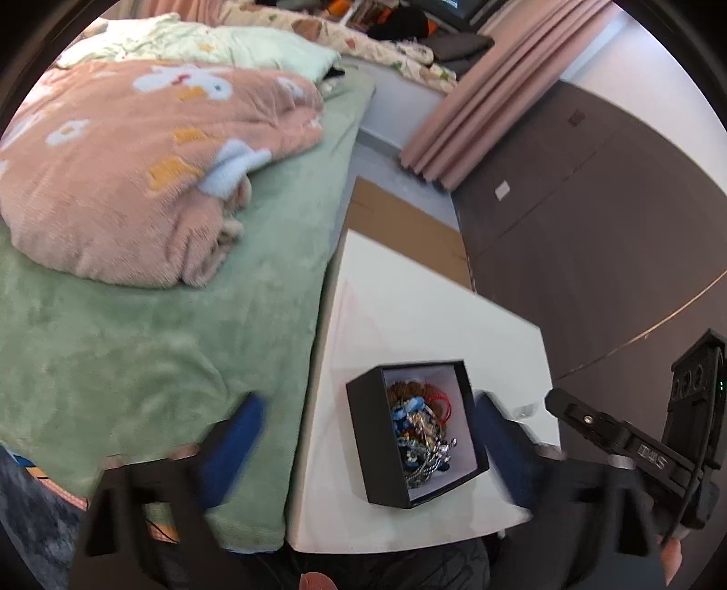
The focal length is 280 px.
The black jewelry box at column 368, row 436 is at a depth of twenty-one centimetres.
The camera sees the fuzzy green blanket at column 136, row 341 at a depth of seventeen centimetres.
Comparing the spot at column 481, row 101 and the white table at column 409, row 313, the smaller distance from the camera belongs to the white table at column 409, row 313.
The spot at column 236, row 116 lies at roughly twenty-eight centimetres from the camera.
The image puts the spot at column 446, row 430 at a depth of twenty-six centimetres.
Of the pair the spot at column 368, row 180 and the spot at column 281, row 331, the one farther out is the spot at column 368, row 180.
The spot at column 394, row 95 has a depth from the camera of one hundred twenty-four centimetres.
